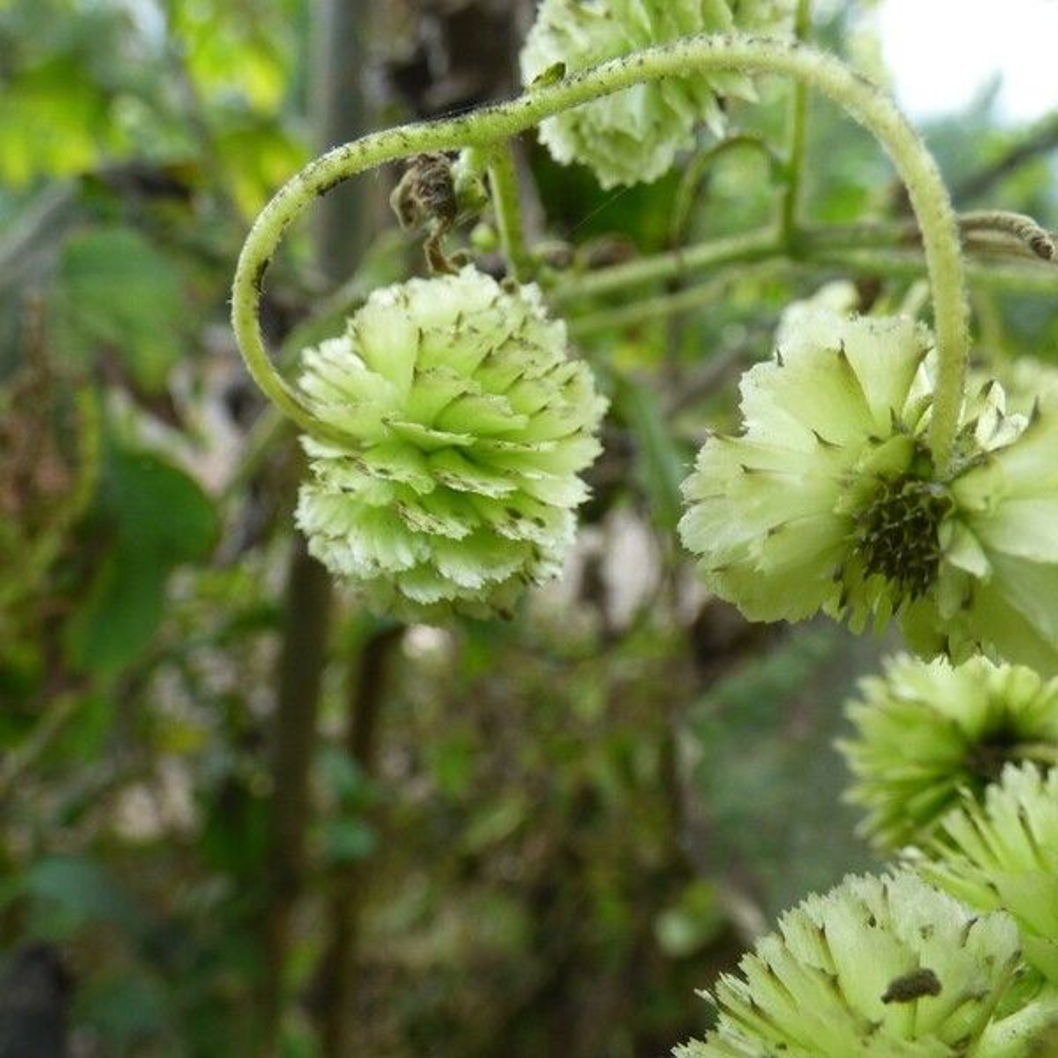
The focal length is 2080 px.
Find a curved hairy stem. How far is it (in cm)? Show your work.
Location: (593, 89)
Edge pixels: (260, 216), (937, 178)
Size in the image = sqrt((937 - 260)**2 + (216 - 178)**2) = 678 px
Physical size ~ 5.3 cm
Distance = focal length * physical size / size in the image = 2080 * 5.3 / 678 = 16.3 cm
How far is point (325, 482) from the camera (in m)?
0.19
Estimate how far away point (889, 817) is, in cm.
22.3
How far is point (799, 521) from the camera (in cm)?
17.4
